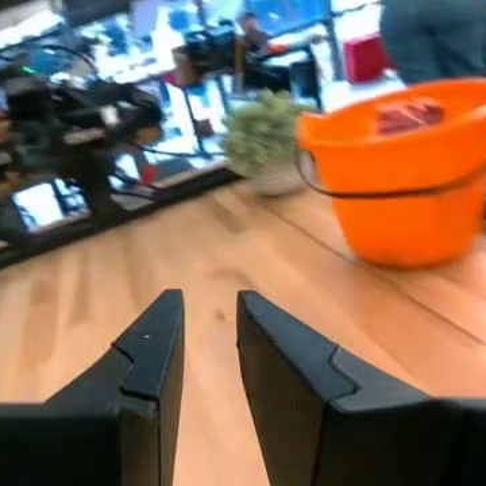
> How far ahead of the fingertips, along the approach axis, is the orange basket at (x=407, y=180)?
23.0 cm.
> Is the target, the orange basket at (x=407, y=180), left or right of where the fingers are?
The answer is right.
